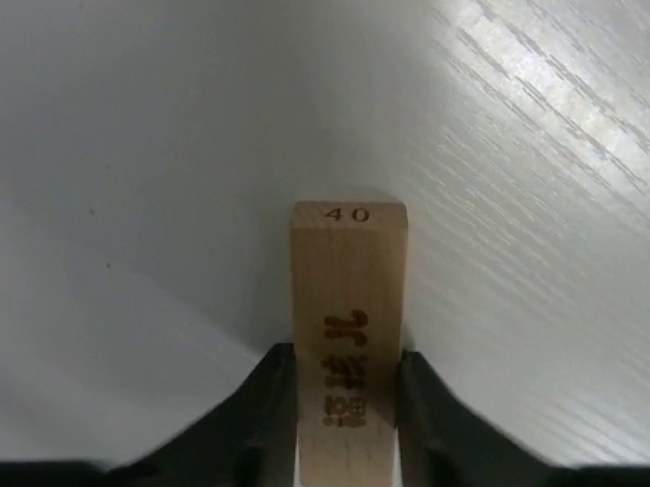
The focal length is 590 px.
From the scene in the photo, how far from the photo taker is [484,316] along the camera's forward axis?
141 millimetres

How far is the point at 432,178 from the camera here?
0.418 ft

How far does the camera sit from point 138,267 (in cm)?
14.2

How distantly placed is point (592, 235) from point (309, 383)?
7.3 cm

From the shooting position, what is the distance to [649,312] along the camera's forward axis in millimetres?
137

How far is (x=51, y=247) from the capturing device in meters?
0.141

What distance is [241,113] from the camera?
12.5 cm

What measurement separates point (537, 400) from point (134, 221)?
0.366 ft

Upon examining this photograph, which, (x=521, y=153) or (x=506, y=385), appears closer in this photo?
(x=521, y=153)

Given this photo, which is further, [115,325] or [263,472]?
[115,325]

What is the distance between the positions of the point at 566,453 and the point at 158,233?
12.5 cm

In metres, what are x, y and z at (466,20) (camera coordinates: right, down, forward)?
(0.027, -0.043, 0.114)

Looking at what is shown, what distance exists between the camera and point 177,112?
0.126 metres

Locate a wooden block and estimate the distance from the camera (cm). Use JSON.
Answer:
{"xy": [348, 287], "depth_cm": 12.3}

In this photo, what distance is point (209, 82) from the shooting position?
0.402 ft

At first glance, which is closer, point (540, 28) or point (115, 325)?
point (540, 28)

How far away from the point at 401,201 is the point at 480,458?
6.6cm

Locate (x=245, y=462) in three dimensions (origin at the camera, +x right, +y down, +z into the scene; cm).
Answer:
(-1.0, 2.9, 7.6)
